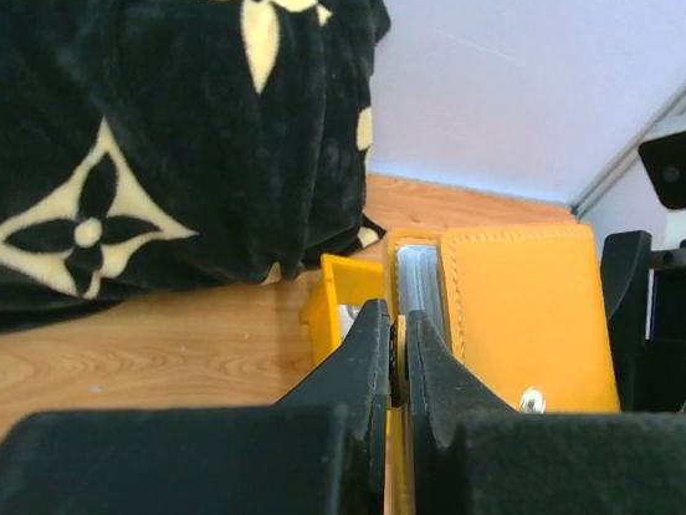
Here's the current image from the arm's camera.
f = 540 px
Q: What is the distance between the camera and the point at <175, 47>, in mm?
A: It's about 421 millimeters away.
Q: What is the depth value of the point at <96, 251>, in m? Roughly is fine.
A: The depth is 0.43 meters.
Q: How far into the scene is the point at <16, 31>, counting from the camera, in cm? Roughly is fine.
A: I'd estimate 36 centimeters.
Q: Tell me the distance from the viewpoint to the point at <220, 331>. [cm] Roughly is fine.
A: The depth is 56 centimeters.
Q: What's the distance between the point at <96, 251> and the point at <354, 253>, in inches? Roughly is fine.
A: approx 13 inches
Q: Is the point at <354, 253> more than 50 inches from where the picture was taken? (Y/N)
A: N
